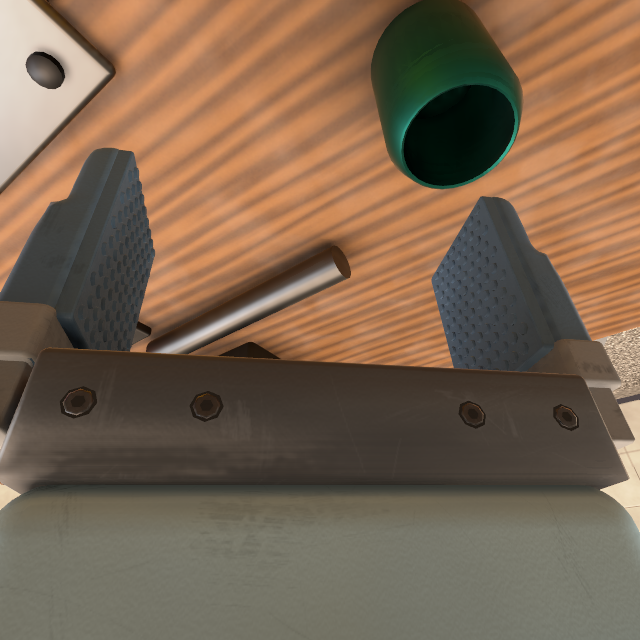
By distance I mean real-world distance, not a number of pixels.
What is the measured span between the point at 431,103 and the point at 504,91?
79 mm

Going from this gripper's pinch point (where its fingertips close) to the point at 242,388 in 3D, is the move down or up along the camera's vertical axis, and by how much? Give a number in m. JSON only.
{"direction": "down", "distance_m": 0.040}

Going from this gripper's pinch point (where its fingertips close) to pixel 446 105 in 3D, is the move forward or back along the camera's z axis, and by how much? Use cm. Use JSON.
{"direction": "forward", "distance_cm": 10.7}

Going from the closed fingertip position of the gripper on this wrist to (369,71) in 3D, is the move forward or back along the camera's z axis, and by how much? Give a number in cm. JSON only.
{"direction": "forward", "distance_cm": 9.4}

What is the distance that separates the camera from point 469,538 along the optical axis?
0.057 metres

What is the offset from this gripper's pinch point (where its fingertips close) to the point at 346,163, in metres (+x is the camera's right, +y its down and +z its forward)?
(0.020, -0.072, 0.139)

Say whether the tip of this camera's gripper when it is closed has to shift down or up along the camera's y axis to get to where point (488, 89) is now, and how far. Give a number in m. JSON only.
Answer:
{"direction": "up", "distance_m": 0.088}

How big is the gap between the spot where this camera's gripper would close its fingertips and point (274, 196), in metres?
0.169

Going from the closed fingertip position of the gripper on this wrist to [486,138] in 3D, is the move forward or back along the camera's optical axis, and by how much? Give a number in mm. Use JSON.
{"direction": "forward", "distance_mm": 78}

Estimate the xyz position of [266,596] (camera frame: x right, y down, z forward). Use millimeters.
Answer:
(-6, 33, 49)

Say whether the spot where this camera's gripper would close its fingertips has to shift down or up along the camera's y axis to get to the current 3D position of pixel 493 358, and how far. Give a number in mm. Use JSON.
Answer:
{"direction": "down", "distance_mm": 39}

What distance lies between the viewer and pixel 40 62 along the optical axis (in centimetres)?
19.9

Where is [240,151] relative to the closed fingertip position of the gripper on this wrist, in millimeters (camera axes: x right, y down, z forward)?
(-46, -75, 129)

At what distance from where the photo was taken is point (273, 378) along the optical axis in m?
0.067

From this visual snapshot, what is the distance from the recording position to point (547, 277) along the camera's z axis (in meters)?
0.103

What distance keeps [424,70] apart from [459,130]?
0.067 metres

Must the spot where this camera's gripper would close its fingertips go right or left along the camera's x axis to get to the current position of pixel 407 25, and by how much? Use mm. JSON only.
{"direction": "right", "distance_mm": 44}

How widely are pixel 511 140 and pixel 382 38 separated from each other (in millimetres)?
84

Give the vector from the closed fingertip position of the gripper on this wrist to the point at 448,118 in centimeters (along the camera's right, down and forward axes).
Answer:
(7.6, -8.4, 10.6)

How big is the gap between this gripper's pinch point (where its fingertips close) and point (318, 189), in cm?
16.6
